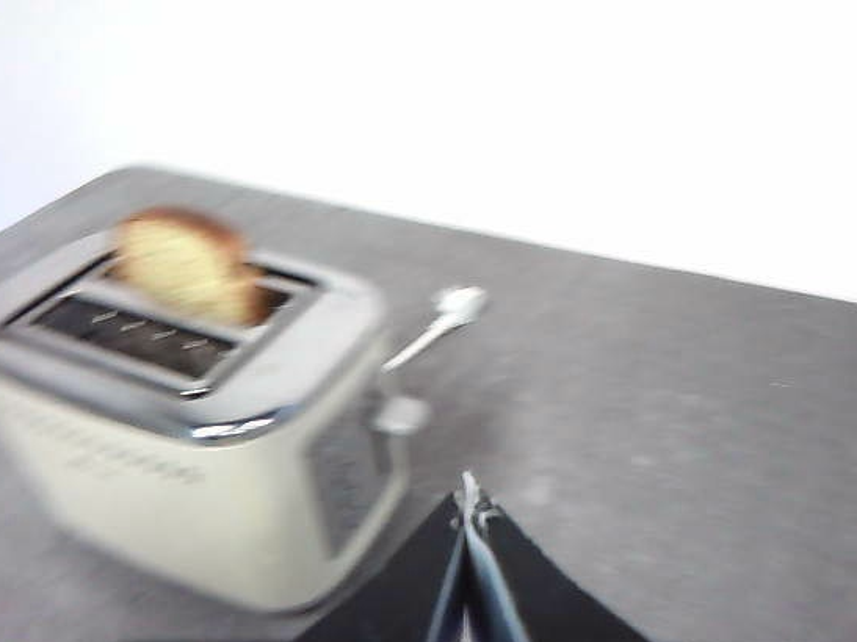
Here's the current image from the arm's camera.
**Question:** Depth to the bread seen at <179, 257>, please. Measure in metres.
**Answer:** About 0.438 m.

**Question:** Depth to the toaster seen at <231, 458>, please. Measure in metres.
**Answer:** About 0.363 m.

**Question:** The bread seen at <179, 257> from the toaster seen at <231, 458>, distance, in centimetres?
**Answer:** About 14.9 cm.

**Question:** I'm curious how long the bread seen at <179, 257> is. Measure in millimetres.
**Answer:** About 103 mm.

